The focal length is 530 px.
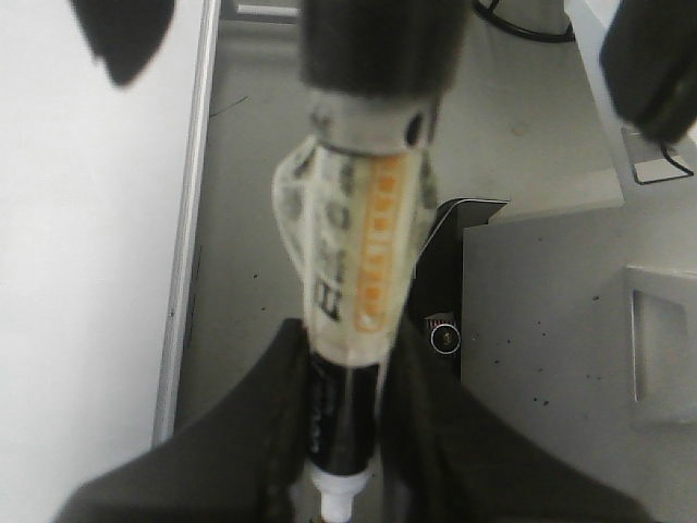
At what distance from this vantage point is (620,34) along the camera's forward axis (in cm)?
9.1

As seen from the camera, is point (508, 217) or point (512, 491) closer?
point (512, 491)

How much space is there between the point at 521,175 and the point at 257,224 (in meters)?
0.578

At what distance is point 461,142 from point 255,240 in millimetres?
498

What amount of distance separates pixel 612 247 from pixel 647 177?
0.282 feet

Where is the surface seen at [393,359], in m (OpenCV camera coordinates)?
(0.009, 0.024, 0.104)

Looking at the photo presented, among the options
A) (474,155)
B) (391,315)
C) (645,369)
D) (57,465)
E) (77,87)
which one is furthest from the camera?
(474,155)

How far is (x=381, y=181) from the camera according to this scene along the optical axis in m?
0.080

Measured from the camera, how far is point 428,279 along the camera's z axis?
0.985 metres

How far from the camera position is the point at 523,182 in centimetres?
115.8

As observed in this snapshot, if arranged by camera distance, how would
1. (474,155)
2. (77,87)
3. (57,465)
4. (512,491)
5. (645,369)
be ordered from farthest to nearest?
(474,155) → (645,369) → (77,87) → (57,465) → (512,491)

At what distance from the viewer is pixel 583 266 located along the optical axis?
60.8 cm

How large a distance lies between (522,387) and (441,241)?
360 millimetres

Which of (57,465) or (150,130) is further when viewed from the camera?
(150,130)

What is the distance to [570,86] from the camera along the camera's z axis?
3.953 feet

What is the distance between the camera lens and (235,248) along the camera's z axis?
3.691 feet

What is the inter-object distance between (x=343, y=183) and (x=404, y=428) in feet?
0.141

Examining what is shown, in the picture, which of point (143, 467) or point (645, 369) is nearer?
point (143, 467)

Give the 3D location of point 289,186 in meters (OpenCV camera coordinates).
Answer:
(-0.011, -0.009, 0.096)

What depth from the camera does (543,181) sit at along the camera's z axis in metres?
1.158

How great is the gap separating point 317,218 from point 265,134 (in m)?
1.125

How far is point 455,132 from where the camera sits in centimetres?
118.5

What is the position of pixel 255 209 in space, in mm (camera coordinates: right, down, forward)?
(-201, -59, 1143)
